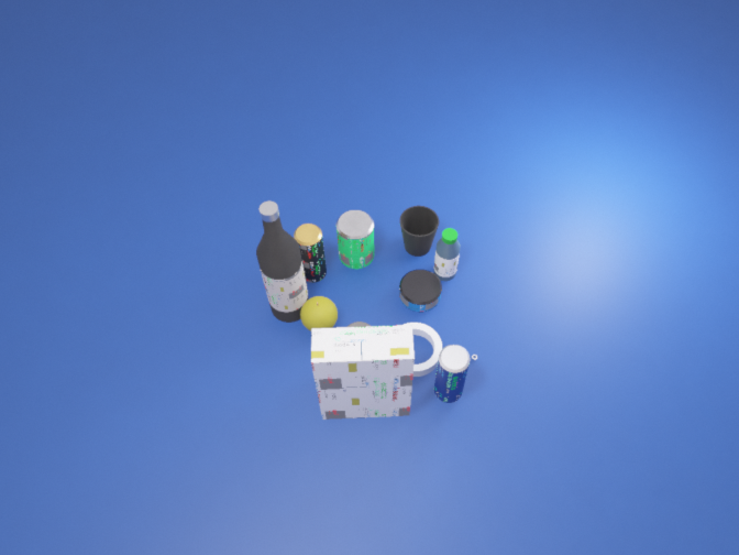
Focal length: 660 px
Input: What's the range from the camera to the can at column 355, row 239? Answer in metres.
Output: 1.29
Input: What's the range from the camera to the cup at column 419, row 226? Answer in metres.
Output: 1.40
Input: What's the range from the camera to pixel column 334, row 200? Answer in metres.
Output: 1.48
